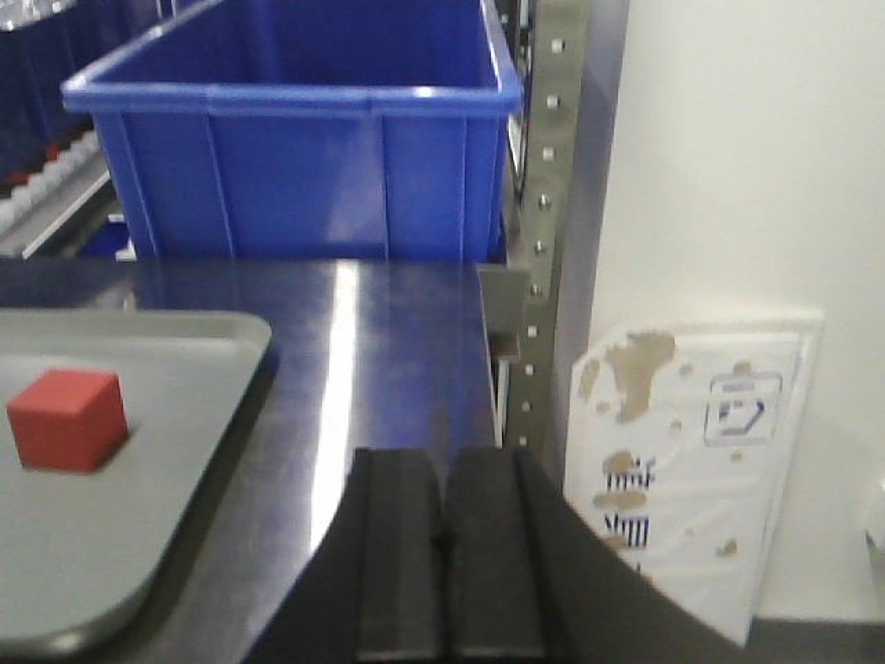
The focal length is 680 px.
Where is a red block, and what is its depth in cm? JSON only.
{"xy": [65, 418], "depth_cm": 30.7}
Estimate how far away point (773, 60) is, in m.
0.730
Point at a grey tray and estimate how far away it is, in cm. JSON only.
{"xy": [85, 538], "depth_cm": 28.5}
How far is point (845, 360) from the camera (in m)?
0.886
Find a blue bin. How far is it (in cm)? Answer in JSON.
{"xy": [271, 127], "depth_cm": 53.4}
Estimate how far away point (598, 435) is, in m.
0.908
